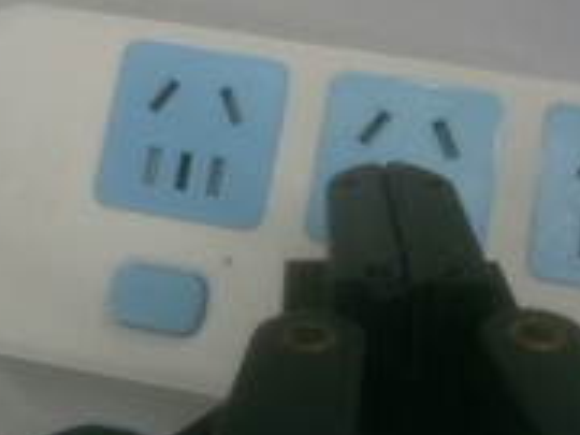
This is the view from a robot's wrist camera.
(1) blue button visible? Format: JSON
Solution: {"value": true}
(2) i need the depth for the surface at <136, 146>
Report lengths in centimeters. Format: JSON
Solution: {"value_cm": 14}
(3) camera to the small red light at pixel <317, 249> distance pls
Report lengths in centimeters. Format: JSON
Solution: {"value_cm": null}
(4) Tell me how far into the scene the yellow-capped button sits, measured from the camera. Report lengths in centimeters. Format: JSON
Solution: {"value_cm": null}
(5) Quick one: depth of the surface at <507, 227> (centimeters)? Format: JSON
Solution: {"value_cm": 13}
